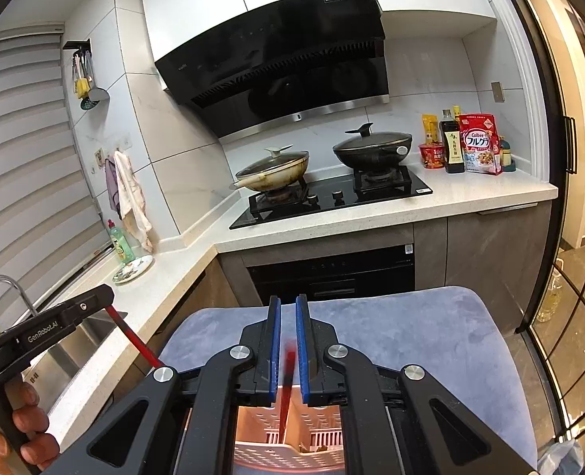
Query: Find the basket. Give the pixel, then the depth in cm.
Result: (287, 450), 15.4 cm
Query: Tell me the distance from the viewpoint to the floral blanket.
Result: There isn't a floral blanket in this view.
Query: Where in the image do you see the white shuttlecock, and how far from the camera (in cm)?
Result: The camera can't see the white shuttlecock from here.
